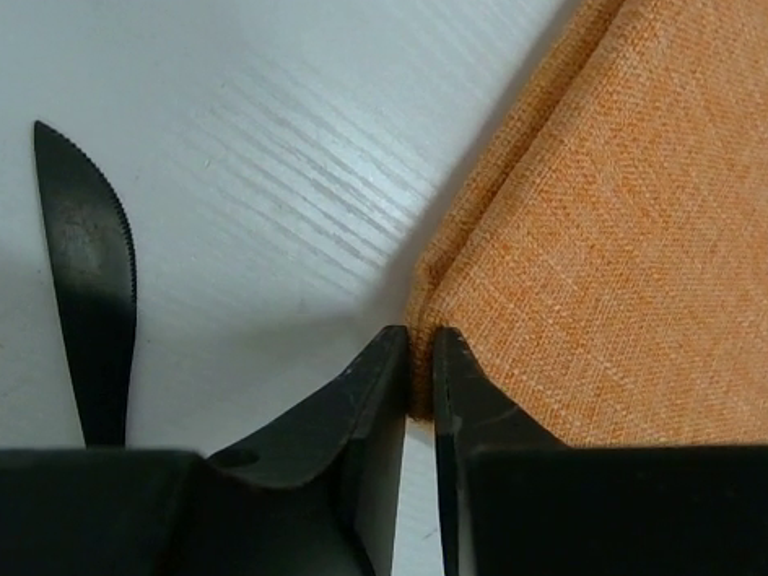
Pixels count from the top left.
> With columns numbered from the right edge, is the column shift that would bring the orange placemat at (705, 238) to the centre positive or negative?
positive
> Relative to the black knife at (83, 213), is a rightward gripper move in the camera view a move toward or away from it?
away from
